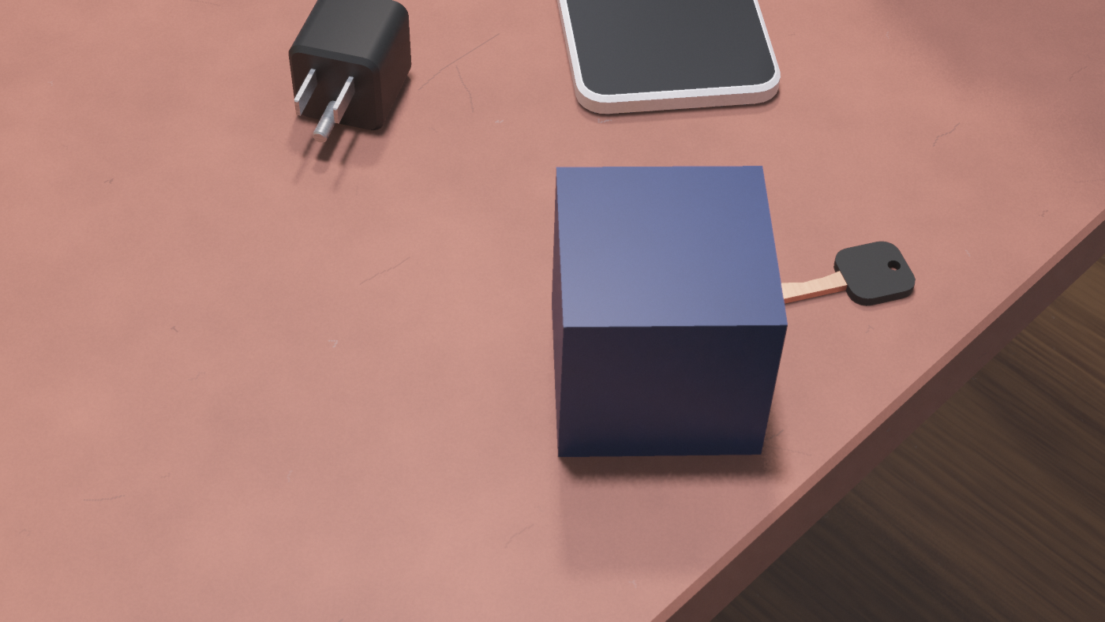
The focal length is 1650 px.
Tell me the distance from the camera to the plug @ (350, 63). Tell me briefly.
About 51.5 centimetres from the camera.
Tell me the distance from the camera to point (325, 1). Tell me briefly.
About 53.2 centimetres from the camera.
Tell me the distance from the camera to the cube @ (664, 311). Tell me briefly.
About 41.7 centimetres from the camera.
